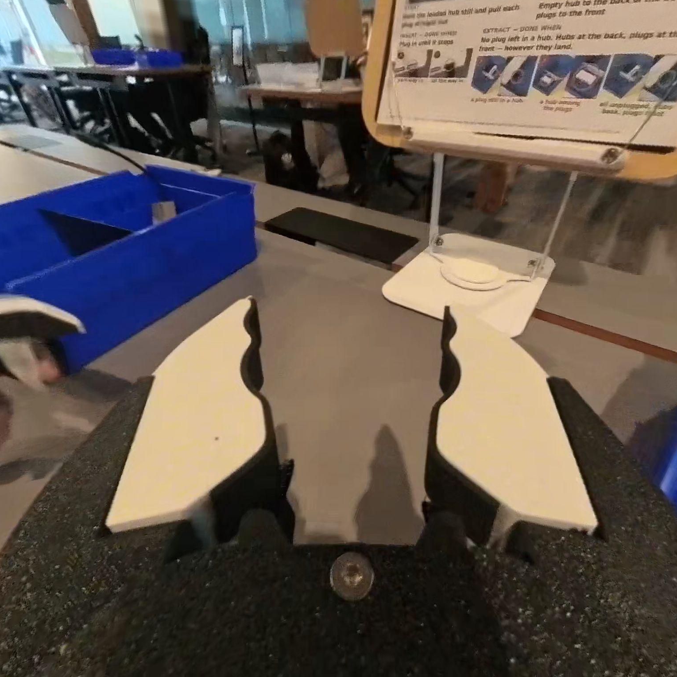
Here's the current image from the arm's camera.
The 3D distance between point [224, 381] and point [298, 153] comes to 2.70 meters.
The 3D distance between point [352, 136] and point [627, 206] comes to 2.04 meters.
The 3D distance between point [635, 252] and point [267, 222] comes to 2.28 meters.
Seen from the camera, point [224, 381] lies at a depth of 0.09 meters.
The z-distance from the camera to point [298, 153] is 2.45 meters.
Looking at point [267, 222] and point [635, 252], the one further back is point [635, 252].
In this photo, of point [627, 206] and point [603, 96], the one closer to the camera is point [603, 96].
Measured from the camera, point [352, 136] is 2.26 meters away.
